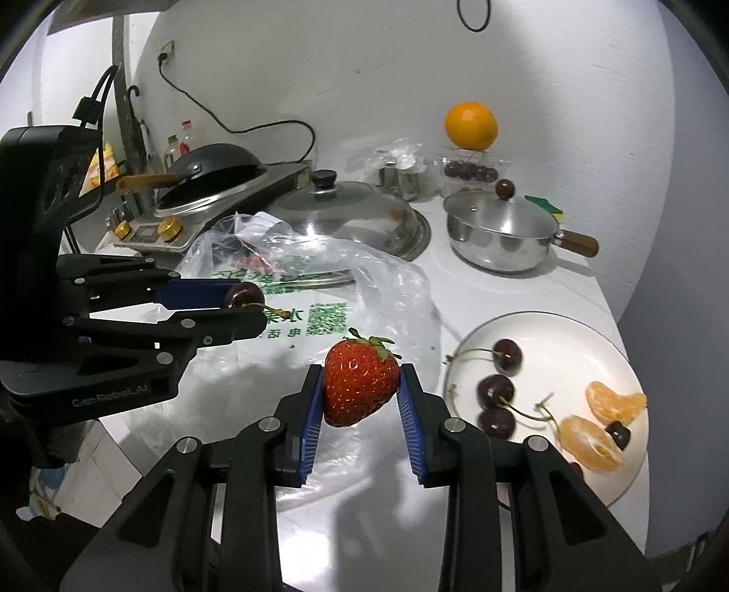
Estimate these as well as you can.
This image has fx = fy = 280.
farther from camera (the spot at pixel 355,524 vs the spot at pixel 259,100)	The spot at pixel 259,100
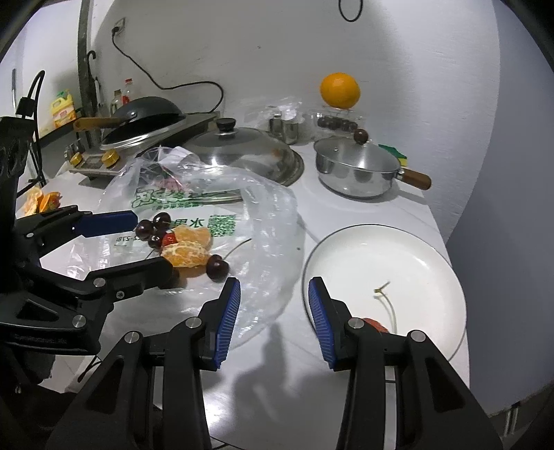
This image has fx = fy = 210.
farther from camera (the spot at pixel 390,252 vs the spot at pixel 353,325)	The spot at pixel 390,252
